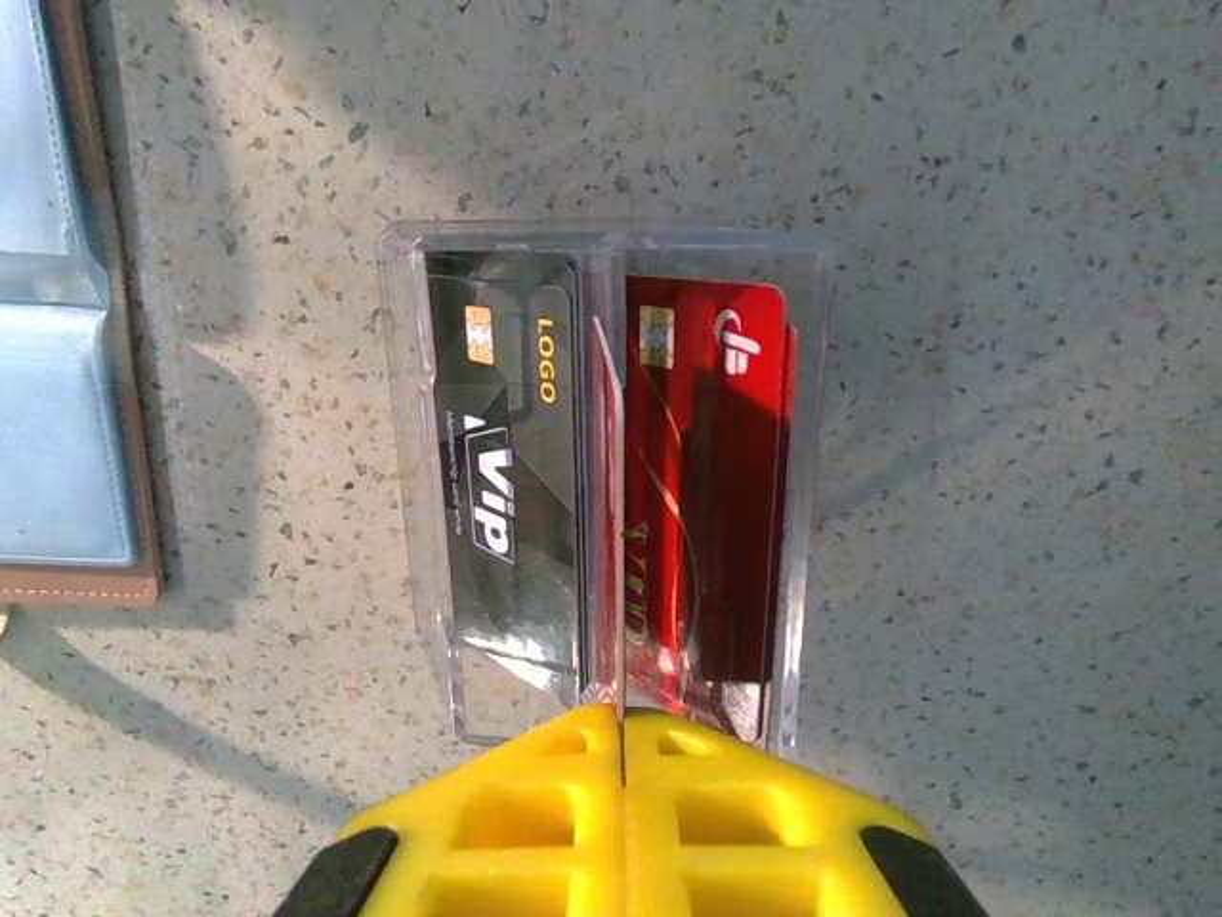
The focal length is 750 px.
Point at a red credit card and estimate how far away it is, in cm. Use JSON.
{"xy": [711, 344], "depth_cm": 13.4}
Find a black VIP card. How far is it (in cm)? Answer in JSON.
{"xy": [503, 306], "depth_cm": 13.6}
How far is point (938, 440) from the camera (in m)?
0.19
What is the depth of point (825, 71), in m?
0.16
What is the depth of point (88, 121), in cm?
15.5
